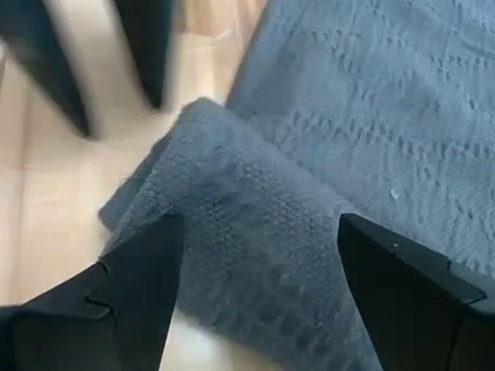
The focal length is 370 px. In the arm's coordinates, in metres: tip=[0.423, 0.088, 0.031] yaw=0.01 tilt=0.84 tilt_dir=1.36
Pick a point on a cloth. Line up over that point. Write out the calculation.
Cloth: at (407, 120)
Where the gripper would land: (263, 234)
Gap right in the picture ≈ 0.086 m
Gap up in the picture ≈ 0.070 m
Picture right, in the arm's axes = (cos(yaw), sin(yaw)) = (cos(0.01), sin(0.01)) = (1.000, 0.010)
Picture up, in the arm's axes = (-sin(yaw), cos(yaw)) = (-0.010, 1.000)
Move = gap right × picture right + gap up × picture up = 0.086 × (1.000, 0.010) + 0.070 × (-0.010, 1.000) = (0.085, 0.071) m
Target = tip + move = (0.423, 0.088) + (0.085, 0.071) = (0.508, 0.159) m
Distance to move = √(0.085² + 0.071²) = 0.111 m
Lined up already (within 0.02 m)? 0.111 ≥ 0.02, so no
